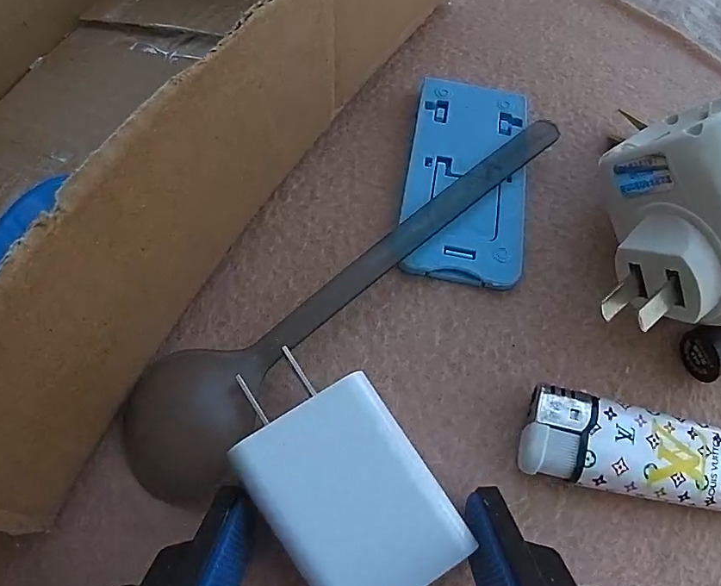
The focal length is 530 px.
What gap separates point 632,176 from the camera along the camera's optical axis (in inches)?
4.99

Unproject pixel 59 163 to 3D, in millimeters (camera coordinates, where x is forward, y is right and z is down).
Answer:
(167, -107, -50)

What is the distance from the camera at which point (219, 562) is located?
0.276 feet

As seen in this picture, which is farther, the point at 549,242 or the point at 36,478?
the point at 549,242

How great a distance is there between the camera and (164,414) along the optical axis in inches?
4.93

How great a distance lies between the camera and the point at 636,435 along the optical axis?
0.117 metres

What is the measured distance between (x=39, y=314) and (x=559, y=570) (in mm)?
103

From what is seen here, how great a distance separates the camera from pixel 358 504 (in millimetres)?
98

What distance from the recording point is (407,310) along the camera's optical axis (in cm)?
14.4

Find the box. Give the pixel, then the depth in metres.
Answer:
(183, 126), 0.098 metres

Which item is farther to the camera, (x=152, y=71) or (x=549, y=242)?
(x=152, y=71)

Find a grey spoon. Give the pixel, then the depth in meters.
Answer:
[191,427], 0.124 meters

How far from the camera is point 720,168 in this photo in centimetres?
10.4

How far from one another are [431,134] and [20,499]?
155mm

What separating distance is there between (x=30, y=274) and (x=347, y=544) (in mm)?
76

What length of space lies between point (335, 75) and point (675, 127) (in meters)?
0.104

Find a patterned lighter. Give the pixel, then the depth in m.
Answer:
(656, 453), 0.115 m

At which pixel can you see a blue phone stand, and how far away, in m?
(496, 232), 0.151 m

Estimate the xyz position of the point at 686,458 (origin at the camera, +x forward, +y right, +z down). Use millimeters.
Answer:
(114, 85, 40)

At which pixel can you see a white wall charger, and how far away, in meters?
(355, 496), 0.098 meters

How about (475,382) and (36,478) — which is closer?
(36,478)

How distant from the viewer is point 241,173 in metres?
0.130
